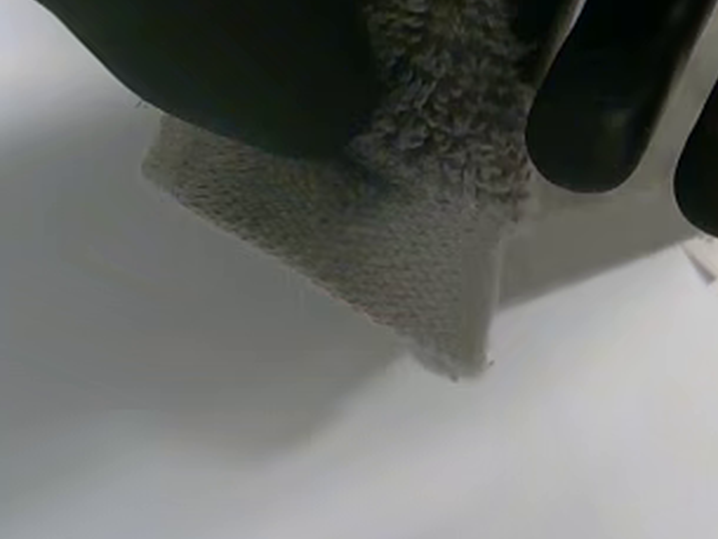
**what is distance of the spot at x=304, y=314 to the camera
Give it in inches.**
10.3

**Which sits closer to the camera, the spot at x=161, y=236 or the spot at x=679, y=264, in this frame?**
spot at x=161, y=236

**What's the camera's distance to the spot at x=1, y=165? Give it in inches.**
9.1

**Estimate, in the real 3D scene, the distance from the spot at x=422, y=394 to the spot at x=161, y=236. Give it in inches.**
3.4

**At what distance from the camera does the spot at x=297, y=337 appear? Give it in inches.**
10.2

**Report the point-to-point distance between the spot at x=679, y=264 and the spot at x=340, y=377. Give it in inches.**
5.7

**From where this photo was taken, how far away is the spot at x=422, y=394? Give it in inches.**
10.8

**How much distance separates the camera from the spot at x=340, y=377? Give it in inches.**
10.3

